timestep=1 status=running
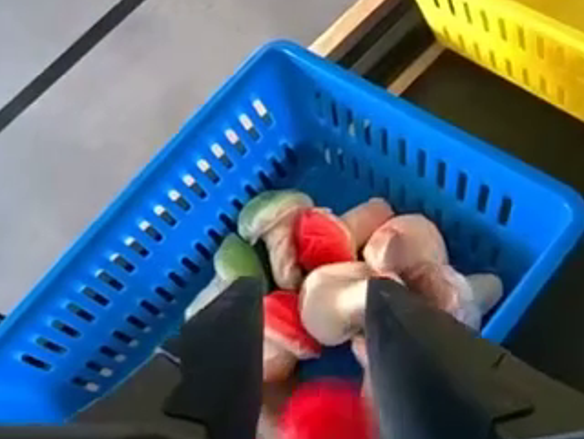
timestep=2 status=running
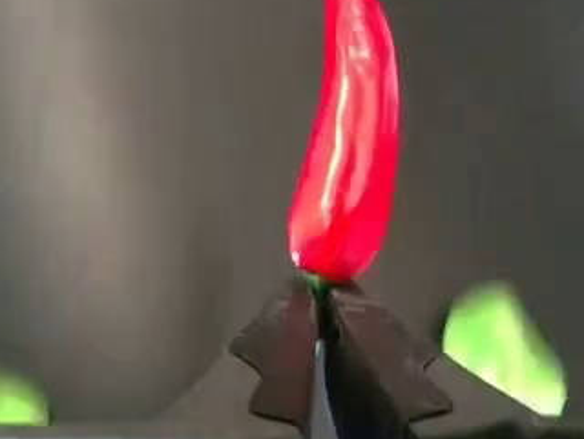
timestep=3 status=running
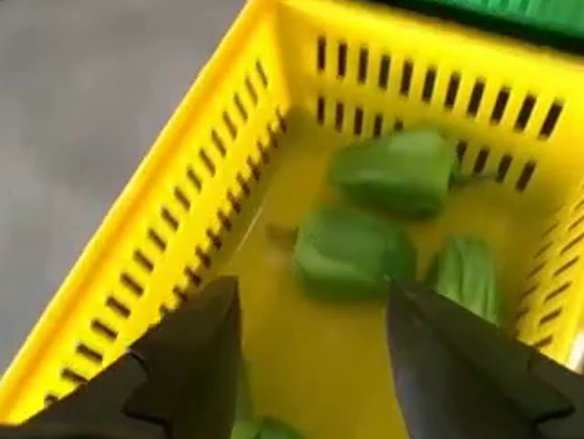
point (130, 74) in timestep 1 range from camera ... 1537 millimeters.
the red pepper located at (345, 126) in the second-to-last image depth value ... 105 millimeters.
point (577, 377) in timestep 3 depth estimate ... 71 millimeters.
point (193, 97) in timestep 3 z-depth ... 162 millimeters.
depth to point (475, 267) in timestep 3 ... 167 millimeters.
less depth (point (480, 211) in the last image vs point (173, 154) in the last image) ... Point (173, 154) in the last image.
